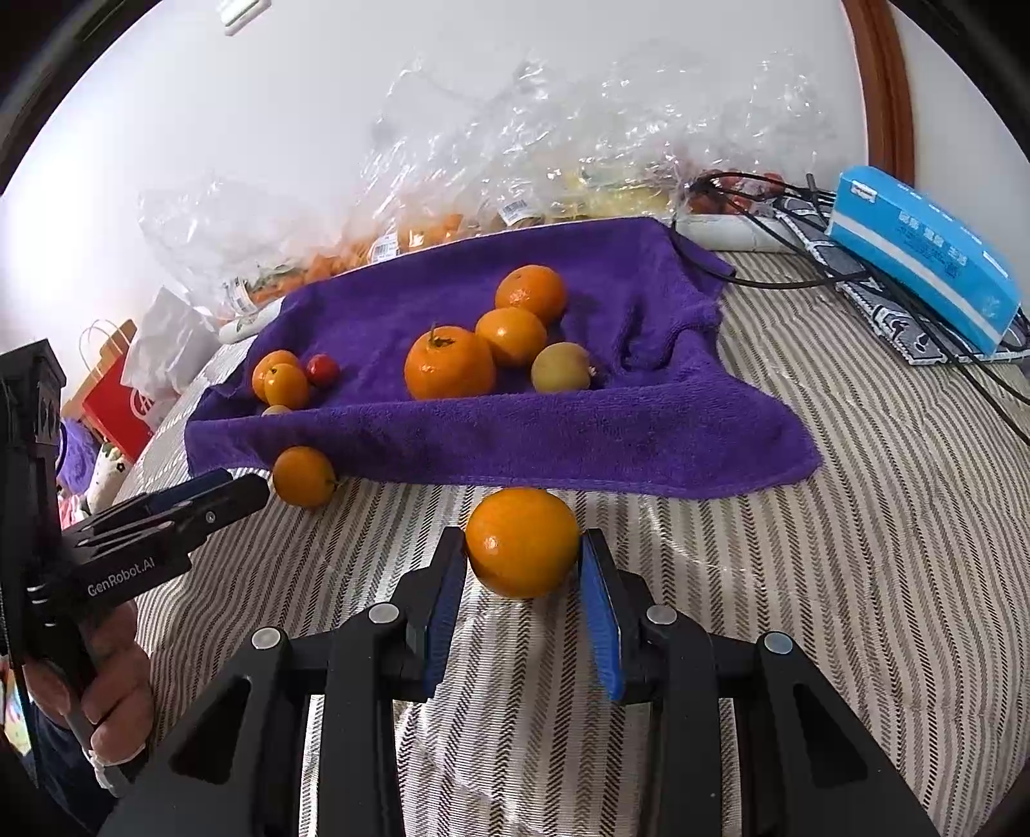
the orange seen at column 520, row 536 physical width	3.2 centimetres.
the yellow fruit seen at column 302, row 472 camera depth	16.9 centimetres.
depth order the orange seen at column 520, row 536 vs the purple towel seen at column 670, row 425 - farther	The purple towel.
